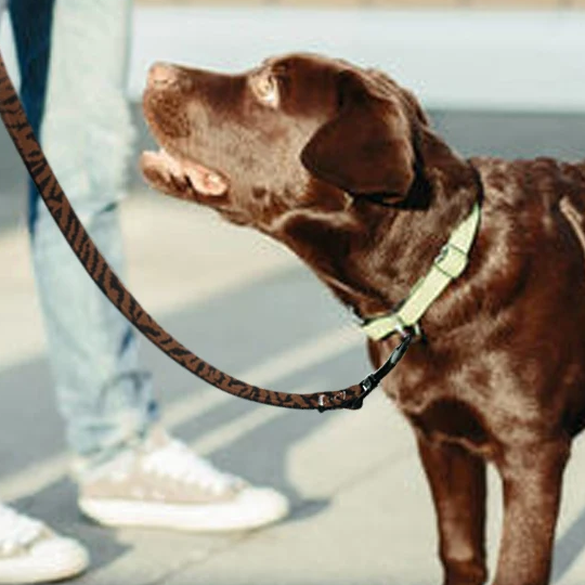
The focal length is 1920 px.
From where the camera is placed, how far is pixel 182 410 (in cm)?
536

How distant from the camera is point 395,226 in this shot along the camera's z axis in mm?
3184

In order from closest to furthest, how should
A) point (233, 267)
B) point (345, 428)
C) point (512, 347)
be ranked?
point (512, 347), point (345, 428), point (233, 267)

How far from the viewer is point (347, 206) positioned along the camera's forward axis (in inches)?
125

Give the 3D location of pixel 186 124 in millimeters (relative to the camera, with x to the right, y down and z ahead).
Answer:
(-180, -286, 3257)

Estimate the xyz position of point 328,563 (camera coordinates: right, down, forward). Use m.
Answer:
(0.08, 0.56, 4.02)

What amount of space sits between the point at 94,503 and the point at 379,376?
1.26 m

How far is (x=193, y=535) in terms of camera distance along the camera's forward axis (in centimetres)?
421

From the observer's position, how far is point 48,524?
4270 millimetres

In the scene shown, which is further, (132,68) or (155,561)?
(132,68)

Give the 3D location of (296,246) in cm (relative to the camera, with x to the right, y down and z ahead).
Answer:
(1, -8, 327)

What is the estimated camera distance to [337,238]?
321 centimetres

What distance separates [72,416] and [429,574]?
0.89 m

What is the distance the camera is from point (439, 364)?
3.18 m

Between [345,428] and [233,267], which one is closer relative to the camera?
[345,428]

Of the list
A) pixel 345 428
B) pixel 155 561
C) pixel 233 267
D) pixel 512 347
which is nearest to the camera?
pixel 512 347

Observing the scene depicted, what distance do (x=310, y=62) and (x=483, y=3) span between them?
5199 mm

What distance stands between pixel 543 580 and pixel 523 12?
17.6 ft

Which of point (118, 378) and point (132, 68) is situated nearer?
point (118, 378)

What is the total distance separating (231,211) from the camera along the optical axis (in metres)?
3.29

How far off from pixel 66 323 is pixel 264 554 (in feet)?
2.19

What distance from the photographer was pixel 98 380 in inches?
166

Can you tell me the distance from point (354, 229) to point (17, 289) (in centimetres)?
408
